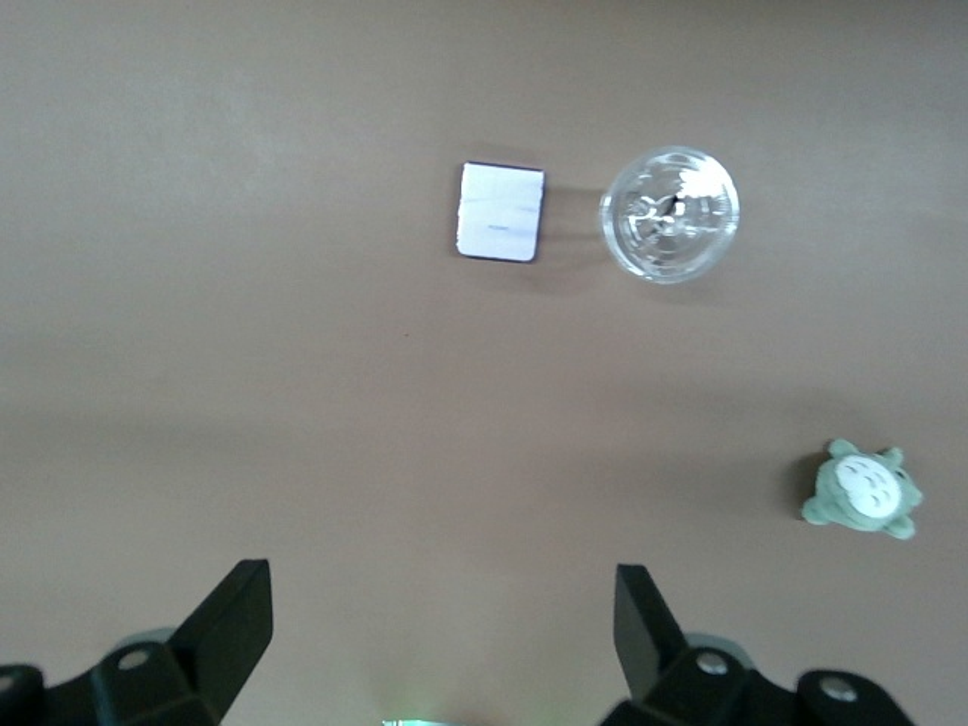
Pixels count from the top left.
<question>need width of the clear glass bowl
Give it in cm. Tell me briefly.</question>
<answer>Somewhere near 10.1cm.</answer>
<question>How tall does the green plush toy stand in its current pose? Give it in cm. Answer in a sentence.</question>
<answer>I'd say 7.7cm.</answer>
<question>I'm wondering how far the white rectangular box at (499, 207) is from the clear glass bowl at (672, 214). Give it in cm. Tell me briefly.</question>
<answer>17.9cm or so.</answer>
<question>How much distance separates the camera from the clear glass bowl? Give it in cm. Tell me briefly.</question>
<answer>43.4cm, roughly.</answer>
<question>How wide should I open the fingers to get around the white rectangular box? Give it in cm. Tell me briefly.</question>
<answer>7.8cm, roughly.</answer>
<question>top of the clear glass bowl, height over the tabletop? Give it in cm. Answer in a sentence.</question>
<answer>It reaches 14.1cm.</answer>
